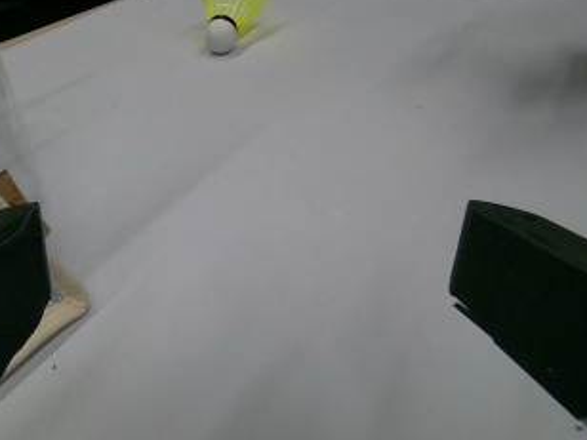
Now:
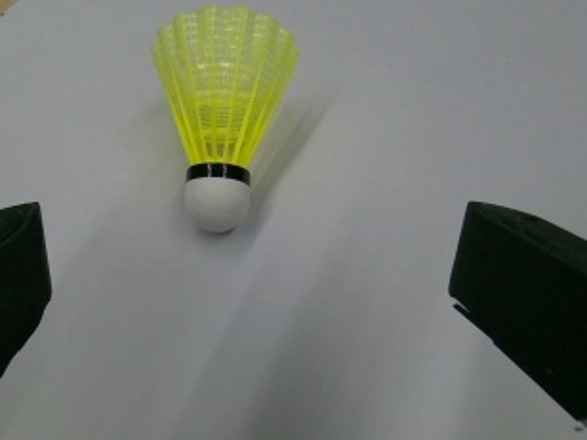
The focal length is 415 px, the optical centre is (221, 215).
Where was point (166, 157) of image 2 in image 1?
[200, 39]
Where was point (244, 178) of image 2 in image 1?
[235, 26]
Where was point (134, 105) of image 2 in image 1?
[187, 26]
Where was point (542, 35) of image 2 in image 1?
[411, 8]
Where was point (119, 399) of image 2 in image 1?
[161, 92]
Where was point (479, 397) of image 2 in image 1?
[328, 92]
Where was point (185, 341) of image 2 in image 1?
[196, 80]
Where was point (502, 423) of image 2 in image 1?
[335, 97]
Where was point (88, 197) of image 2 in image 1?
[158, 48]
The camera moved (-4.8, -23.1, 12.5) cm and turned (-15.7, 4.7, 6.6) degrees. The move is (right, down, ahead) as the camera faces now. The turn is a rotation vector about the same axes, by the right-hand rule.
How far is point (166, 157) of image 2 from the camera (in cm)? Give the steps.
Same point in image 1: (200, 39)
Lens distortion: small
Without the rotation = (200, 39) rotated by (15.7, -4.7, -6.6) degrees = (127, -113)
Shift in y = -113 - 157 = -270 px
Pixels from centre = -113 - 215 = -328 px
Depth = (focal length × move down - pixels from centre × move ahead) / shift = (415 × (-23.1) - (-328) × 12.5) / (-270) = (-9586.5 - (-4100)) / (-270) = -5486.5 / (-270) = 20.3 cm
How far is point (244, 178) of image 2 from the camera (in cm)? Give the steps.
Same point in image 1: (235, 26)
Lens distortion: small
Without the rotation = (235, 26) rotated by (15.7, -4.7, -6.6) degrees = (167, -135)
Shift in y = -135 - 178 = -313 px
Pixels from centre = -135 - 215 = -350 px
Depth = (focal length × move down - pixels from centre × move ahead) / shift = (415 × (-23.1) - (-350) × 12.5) / (-313) = (-9586.5 - (-4375)) / (-313) = -5211.5 / (-313) = 16.7 cm
